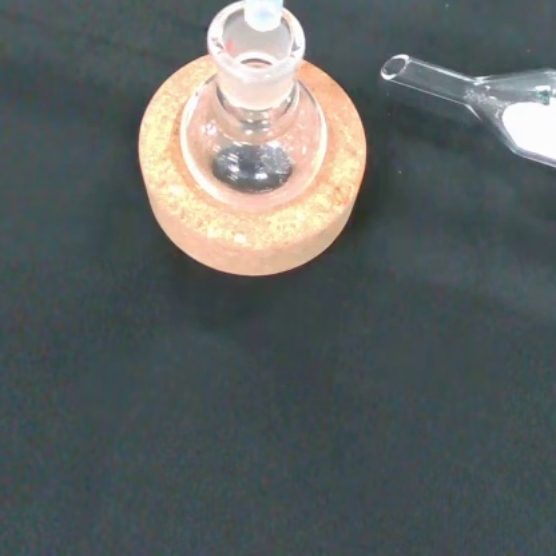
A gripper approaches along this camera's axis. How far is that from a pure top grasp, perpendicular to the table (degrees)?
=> 19
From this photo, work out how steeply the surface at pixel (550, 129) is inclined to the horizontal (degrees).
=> 32
